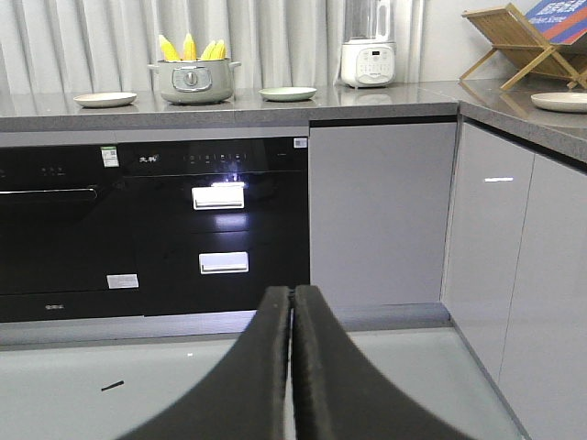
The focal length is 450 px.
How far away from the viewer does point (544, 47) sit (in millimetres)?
1459

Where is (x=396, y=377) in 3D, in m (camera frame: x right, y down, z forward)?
(0.306, 0.528, 1.416)

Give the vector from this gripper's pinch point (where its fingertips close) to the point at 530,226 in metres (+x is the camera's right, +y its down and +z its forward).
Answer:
(0.521, 0.013, 0.905)

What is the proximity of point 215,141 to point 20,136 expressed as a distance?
577 mm

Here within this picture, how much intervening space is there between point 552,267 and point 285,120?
805 mm

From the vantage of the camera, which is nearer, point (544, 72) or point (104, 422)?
point (104, 422)

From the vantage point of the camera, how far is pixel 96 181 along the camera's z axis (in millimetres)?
1416

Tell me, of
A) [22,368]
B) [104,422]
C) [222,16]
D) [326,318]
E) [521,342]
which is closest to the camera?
[326,318]

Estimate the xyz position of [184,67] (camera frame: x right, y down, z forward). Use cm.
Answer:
(-34.6, -43.1, 138.8)

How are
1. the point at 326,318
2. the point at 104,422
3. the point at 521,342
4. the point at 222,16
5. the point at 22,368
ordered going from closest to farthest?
the point at 326,318 → the point at 521,342 → the point at 104,422 → the point at 22,368 → the point at 222,16

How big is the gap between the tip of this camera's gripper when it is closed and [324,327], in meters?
0.029

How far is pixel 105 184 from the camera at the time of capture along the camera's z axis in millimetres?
1420

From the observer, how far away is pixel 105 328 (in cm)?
161.4

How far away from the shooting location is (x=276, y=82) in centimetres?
194.8

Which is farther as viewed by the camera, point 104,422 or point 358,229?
point 358,229

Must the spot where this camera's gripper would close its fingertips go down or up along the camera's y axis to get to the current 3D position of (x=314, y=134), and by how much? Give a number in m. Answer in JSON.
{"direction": "up", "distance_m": 0.256}

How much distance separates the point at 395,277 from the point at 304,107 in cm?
67.5

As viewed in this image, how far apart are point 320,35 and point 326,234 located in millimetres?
872

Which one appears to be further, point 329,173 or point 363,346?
point 363,346

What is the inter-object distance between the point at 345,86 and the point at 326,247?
2.358ft

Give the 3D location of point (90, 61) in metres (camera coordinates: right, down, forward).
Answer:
(-0.873, -0.615, 1.909)

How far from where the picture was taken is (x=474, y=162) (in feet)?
4.263

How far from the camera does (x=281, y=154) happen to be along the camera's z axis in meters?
1.419

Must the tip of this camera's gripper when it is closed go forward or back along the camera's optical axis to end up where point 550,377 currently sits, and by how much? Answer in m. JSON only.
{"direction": "forward", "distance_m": 0.853}

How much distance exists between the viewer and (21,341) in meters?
1.609

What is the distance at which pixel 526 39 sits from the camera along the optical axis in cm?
153.2

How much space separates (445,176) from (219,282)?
2.744ft
